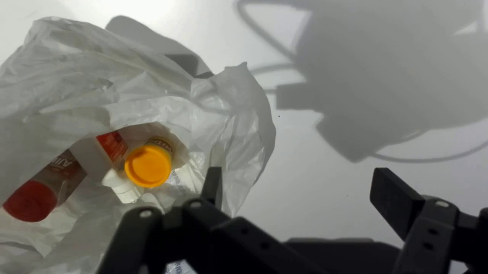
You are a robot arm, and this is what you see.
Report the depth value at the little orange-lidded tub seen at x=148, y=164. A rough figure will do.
32 centimetres

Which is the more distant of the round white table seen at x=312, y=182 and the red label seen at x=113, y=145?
the round white table

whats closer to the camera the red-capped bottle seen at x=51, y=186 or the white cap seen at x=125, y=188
the red-capped bottle

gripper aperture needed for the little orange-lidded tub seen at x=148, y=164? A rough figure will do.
6 centimetres

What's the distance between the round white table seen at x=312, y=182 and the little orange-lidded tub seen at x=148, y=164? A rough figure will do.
24 centimetres

